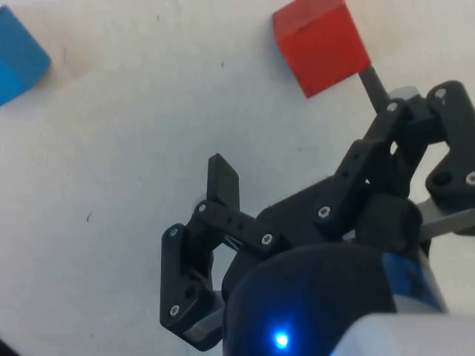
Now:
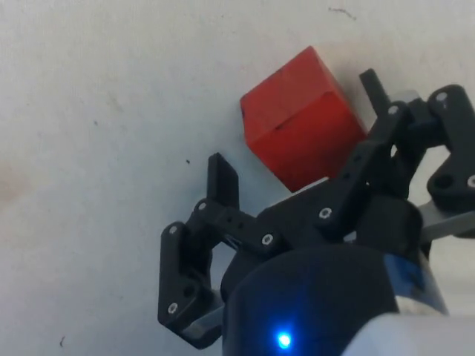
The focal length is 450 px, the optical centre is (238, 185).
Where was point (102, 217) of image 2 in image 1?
[146, 103]
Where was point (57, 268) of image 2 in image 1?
[100, 144]
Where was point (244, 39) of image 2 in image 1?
out of view
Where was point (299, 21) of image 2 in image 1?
out of view
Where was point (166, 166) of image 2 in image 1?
[205, 65]
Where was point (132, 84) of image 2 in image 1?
out of view
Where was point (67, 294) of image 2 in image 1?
[103, 170]
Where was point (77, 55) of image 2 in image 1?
out of view
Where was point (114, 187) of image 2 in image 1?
[161, 77]
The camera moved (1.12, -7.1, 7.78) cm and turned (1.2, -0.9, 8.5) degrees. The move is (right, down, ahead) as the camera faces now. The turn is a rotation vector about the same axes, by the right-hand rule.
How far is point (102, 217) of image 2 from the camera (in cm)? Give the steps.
In image 1: (146, 103)
Lens distortion: small
With the camera's turn undone = (146, 103) rotated by (-1.2, 0.9, -8.5) degrees = (143, 127)
Shift in y = 127 - 217 = -90 px
Pixels from centre = 127 - 185 = -58 px
Depth = (focal length × move down - pixels from centre × move ahead) / shift = (450 × (-7.1) - (-58) × 7.78) / (-90) = (-3195 - (-451.24)) / (-90) = -2743.76 / (-90) = 30.5 cm
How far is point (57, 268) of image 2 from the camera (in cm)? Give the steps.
In image 1: (100, 144)
Lens distortion: small
With the camera's turn undone = (100, 144) rotated by (-1.2, 0.9, -8.5) degrees = (104, 174)
Shift in y = 174 - 268 = -94 px
Pixels from centre = 174 - 185 = -11 px
Depth = (focal length × move down - pixels from centre × move ahead) / shift = (450 × (-7.1) - (-11) × 7.78) / (-94) = (-3195 - (-85.58)) / (-94) = -3109.42 / (-94) = 33.1 cm
